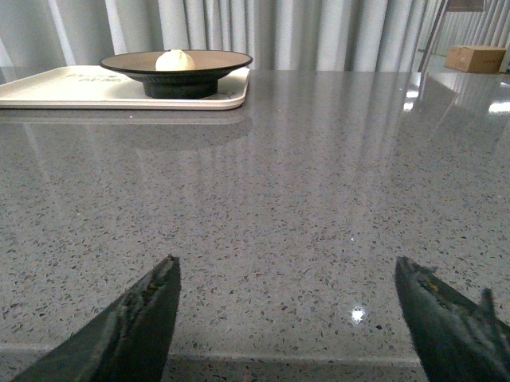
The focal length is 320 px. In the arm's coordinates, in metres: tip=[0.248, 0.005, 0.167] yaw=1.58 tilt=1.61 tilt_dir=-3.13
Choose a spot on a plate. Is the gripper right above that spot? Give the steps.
Plate: pixel (194, 83)
Where the gripper would land: (279, 362)
Error right in the image: about -0.094 m
Error up in the image: about 0.370 m
Image right, in the arm's axes = (cos(yaw), sin(yaw)) = (cos(1.58), sin(1.58)) = (-0.009, 1.000)
Image up, in the arm's axes = (-sin(yaw), cos(yaw)) = (-1.000, -0.009)
Move = error right * image right + error up * image up = -0.094 * (-0.009, 1.000) + 0.370 * (-1.000, -0.009) = (-0.369, -0.097) m
Target = tip + move = (0.248, 0.005) + (-0.369, -0.097) = (-0.121, -0.092) m
Distance to move = sqrt((-0.369)^2 + (-0.097)^2) = 0.382 m
Lined up (within 0.02 m)? 0.382 >= 0.02, so no
